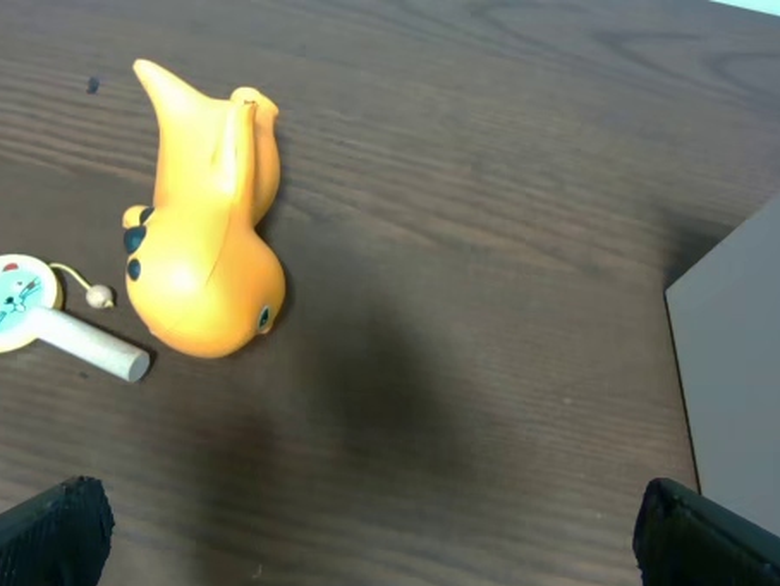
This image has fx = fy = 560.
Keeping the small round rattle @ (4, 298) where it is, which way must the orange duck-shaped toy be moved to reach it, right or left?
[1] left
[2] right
1
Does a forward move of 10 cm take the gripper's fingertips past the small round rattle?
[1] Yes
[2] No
2
